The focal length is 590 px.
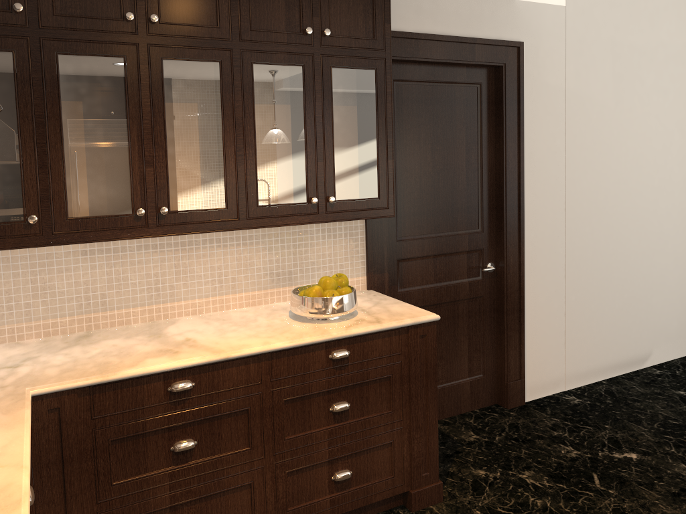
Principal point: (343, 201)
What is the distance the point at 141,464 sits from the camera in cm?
218

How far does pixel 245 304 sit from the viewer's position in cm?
296

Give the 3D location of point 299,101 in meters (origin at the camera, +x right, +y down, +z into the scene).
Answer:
(-0.20, -0.46, 2.71)

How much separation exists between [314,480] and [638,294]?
3.00 metres

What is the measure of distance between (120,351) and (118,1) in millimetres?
1385

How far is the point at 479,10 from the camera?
354cm

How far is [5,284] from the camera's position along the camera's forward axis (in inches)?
97.1

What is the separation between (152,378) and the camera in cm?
217

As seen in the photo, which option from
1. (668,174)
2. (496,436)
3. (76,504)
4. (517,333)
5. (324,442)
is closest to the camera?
(76,504)

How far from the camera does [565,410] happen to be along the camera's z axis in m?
3.76

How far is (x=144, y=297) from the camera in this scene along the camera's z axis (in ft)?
8.95

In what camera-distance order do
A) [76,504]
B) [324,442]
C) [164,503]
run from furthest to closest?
[324,442] → [164,503] → [76,504]

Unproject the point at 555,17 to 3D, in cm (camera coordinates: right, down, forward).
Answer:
(138, -119, 383)

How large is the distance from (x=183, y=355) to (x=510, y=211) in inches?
89.7

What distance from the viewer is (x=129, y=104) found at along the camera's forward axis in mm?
2371

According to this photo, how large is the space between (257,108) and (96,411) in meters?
1.36

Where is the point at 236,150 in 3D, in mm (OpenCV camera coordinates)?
(-464, -223, 2586)

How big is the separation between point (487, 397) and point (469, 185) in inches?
54.9

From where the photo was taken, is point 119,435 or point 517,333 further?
point 517,333

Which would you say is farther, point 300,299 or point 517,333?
point 517,333

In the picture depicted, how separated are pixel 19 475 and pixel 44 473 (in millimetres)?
695

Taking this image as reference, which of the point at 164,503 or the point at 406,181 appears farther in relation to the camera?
the point at 406,181

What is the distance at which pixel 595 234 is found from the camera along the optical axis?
13.5 ft
